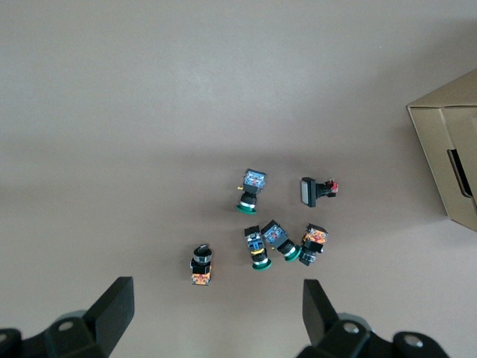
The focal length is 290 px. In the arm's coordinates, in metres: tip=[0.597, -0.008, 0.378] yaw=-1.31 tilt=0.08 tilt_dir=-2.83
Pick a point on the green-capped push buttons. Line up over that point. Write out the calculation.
Green-capped push buttons: at (256, 244)
Where the gripper would land: (231, 173)
Gap right in the picture ≈ 0.044 m
Gap up in the picture ≈ -0.125 m
Picture right, in the arm's axes = (cos(yaw), sin(yaw)) = (cos(-1.31), sin(-1.31)) = (0.258, -0.966)
Picture up, in the arm's axes = (-sin(yaw), cos(yaw)) = (0.966, 0.258)
Move = gap right * picture right + gap up * picture up = 0.044 * (0.258, -0.966) + (-0.125) * (0.966, 0.258) = (-0.109, -0.075) m
New position = tip + move = (0.597, -0.008) + (-0.109, -0.075) = (0.488, -0.083) m
Distance to move = sqrt((-0.109)^2 + (-0.075)^2) = 0.132 m
Already lined up (within 0.02 m)? 0.132 >= 0.02, so no
